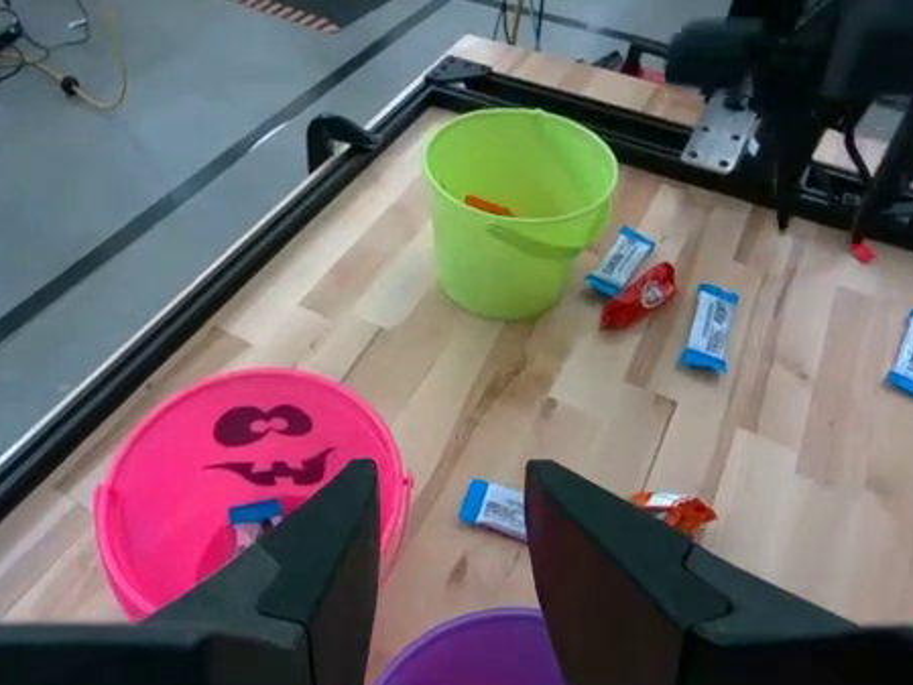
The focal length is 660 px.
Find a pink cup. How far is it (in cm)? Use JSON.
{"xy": [259, 433], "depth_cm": 39.6}
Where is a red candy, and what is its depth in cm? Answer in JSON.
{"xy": [653, 287], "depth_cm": 54.5}
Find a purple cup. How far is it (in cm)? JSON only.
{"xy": [476, 669], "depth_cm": 30.6}
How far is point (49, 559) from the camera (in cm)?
41.6
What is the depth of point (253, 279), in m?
0.577
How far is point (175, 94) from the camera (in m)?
2.440
